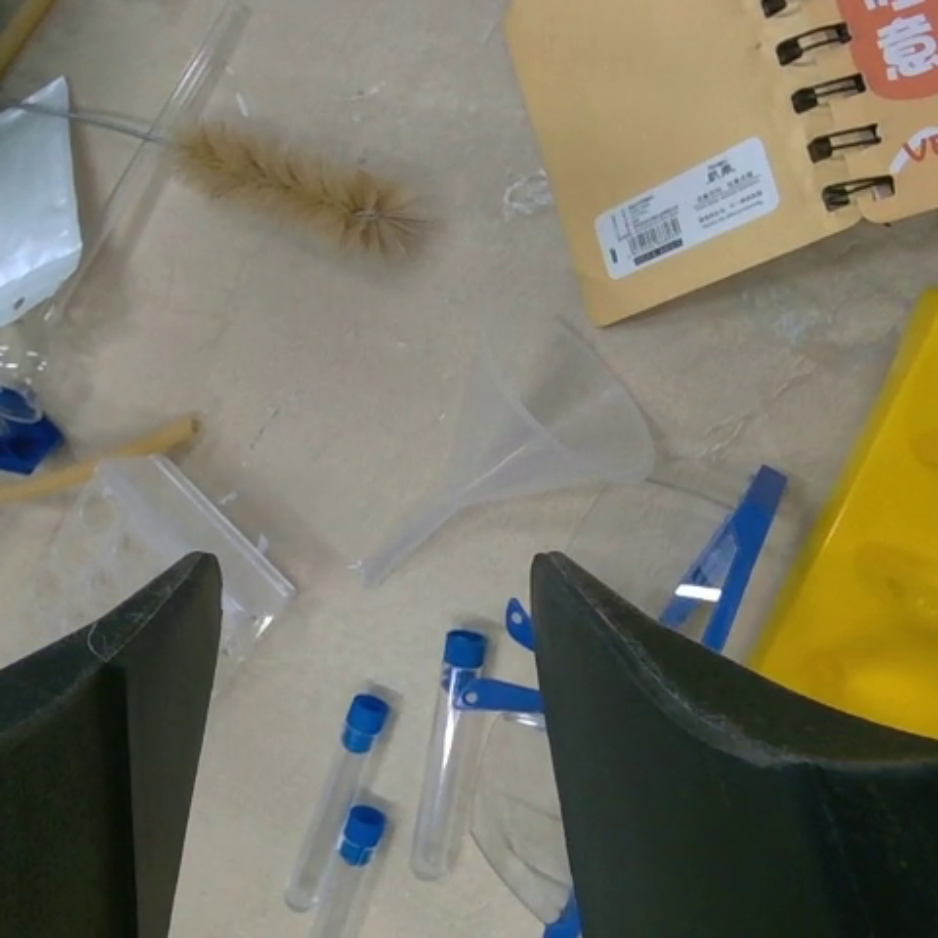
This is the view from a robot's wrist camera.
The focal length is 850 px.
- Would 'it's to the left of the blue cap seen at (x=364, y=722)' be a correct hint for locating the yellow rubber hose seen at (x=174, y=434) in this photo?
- Yes.
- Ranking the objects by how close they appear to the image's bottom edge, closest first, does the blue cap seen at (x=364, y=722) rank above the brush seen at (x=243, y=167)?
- Yes.
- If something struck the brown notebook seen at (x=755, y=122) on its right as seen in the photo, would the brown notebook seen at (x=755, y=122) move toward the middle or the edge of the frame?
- The middle.
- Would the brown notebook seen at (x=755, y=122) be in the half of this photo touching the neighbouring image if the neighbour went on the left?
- No.
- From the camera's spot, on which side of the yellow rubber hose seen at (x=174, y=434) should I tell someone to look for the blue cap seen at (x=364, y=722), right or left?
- Right.
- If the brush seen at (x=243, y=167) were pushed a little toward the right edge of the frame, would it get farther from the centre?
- No.
